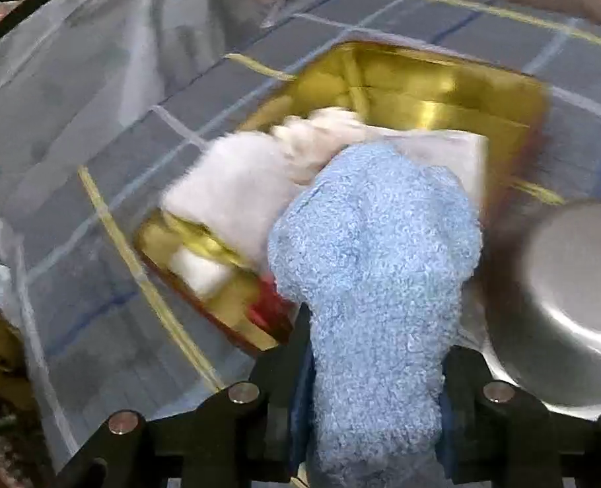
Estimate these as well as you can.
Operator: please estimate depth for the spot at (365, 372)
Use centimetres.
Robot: 9.1 centimetres
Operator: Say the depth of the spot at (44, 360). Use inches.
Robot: 10.5 inches
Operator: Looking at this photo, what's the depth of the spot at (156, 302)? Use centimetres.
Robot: 26.7 centimetres
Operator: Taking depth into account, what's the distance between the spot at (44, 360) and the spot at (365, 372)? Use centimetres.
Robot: 28.9 centimetres
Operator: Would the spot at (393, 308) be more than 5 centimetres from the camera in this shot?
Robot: Yes
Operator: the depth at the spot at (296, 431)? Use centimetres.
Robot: 7.9 centimetres
